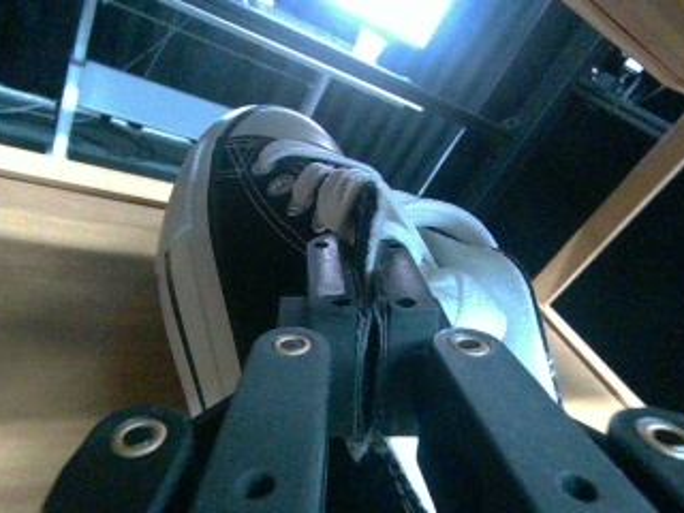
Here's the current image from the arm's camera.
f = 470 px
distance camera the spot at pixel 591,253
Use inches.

13.8 in

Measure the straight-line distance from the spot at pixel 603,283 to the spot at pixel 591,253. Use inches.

36.8 in

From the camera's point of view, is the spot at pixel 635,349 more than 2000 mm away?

no

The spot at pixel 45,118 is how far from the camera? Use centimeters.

156.6 cm

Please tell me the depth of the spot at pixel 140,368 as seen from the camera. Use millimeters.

151 mm

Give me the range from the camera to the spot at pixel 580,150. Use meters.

1.243 m

